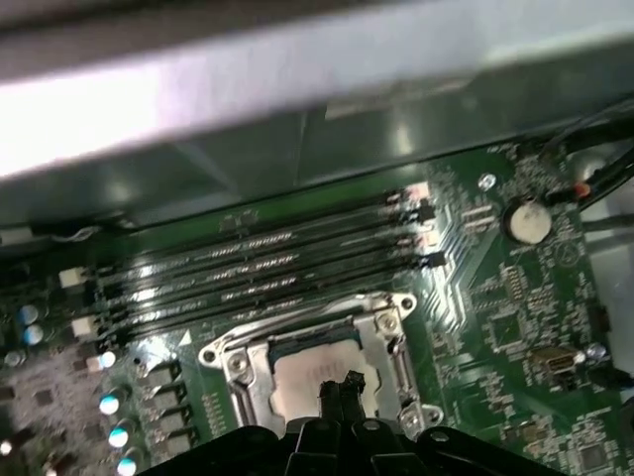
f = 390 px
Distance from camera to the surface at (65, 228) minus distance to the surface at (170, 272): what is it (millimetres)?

-29 mm.

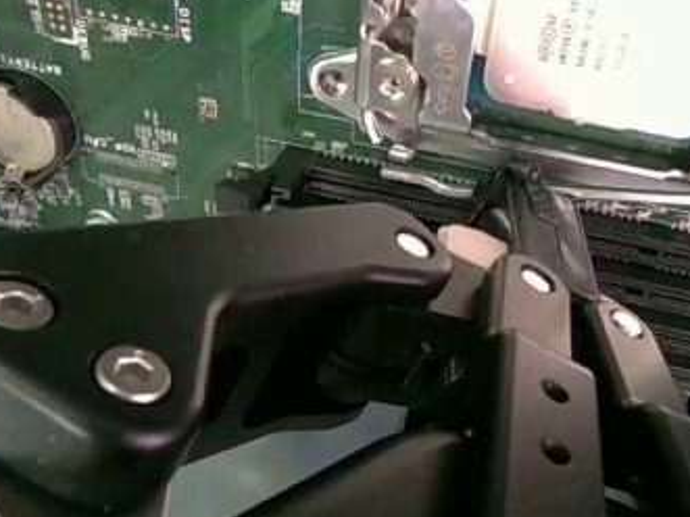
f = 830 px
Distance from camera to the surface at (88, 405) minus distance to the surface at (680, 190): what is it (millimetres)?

-76 mm.

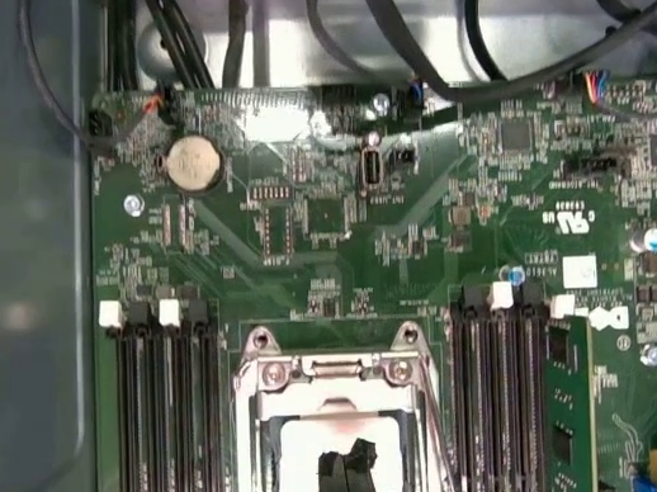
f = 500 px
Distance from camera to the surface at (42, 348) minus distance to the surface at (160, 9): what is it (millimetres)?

-49 mm.

